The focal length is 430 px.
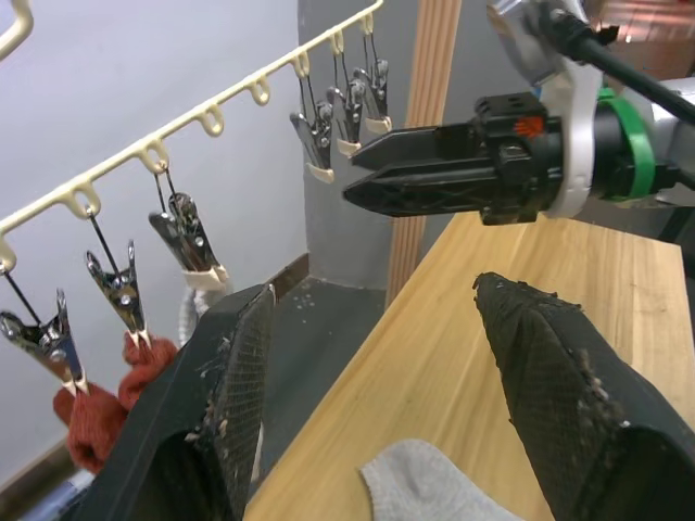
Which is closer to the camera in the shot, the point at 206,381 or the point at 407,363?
the point at 206,381

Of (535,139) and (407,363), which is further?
(407,363)

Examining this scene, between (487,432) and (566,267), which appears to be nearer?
(487,432)

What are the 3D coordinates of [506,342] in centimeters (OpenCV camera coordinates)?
(3.4, 1.8, 8.9)

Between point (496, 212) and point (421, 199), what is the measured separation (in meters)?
0.044

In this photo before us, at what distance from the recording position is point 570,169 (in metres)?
0.188

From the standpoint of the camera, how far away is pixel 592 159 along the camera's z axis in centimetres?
18.7

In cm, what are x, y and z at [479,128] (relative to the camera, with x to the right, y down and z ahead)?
(6.4, -6.1, 20.5)

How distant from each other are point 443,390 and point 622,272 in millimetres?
290

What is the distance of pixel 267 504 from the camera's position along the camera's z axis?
0.286m

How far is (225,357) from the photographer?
6.8cm

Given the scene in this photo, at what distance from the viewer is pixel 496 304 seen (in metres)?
0.095

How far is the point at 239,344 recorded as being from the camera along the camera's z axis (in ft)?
0.237

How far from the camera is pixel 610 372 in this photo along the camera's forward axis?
2.50 inches

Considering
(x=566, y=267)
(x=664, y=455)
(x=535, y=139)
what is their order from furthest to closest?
(x=566, y=267) → (x=535, y=139) → (x=664, y=455)

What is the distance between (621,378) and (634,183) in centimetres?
16.4

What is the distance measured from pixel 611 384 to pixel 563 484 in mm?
20

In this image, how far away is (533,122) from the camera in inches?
7.60

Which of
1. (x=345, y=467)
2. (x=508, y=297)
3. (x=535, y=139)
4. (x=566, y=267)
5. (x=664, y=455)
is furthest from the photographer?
(x=566, y=267)

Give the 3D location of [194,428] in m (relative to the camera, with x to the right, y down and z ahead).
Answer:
(-0.021, 0.024, 0.058)

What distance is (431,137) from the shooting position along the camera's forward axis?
0.223 meters

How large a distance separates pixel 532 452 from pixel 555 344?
0.90 inches
